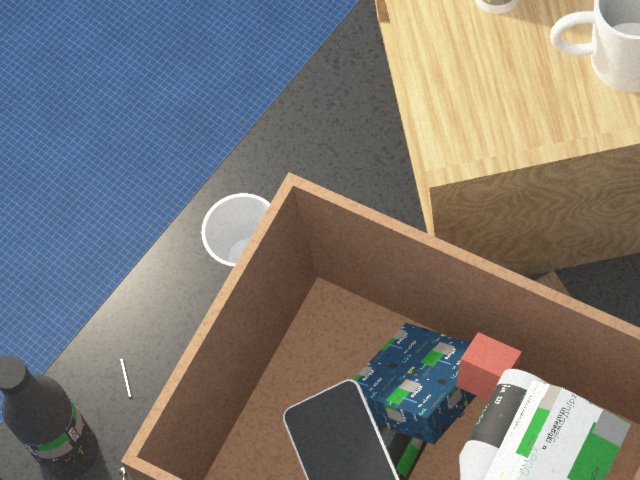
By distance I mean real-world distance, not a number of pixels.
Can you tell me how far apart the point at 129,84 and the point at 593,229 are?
122.2 centimetres

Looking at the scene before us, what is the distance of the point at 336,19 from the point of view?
2.844 meters

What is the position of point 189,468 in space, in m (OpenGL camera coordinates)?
(-0.121, -0.213, -1.733)

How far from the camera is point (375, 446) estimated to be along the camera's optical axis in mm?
1671

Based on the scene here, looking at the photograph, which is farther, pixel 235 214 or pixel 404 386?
pixel 235 214

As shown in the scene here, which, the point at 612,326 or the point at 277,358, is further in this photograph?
the point at 277,358

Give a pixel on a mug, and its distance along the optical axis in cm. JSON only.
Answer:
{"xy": [607, 43], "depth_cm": 157.6}

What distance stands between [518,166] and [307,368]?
0.337 m

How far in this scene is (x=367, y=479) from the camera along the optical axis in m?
1.663

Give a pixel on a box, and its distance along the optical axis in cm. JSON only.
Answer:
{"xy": [416, 383], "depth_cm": 169.1}

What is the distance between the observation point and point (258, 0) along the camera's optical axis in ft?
9.420

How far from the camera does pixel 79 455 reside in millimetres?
1768

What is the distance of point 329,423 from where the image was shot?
1691 millimetres

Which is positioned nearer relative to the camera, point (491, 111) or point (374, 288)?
point (491, 111)

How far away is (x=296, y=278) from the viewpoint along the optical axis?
1796mm

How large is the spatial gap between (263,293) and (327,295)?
0.148m

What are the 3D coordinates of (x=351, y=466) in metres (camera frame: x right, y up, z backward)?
(0.028, -0.203, -1.671)

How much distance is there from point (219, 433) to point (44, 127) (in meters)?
1.150

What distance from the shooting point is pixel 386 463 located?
1.663 meters
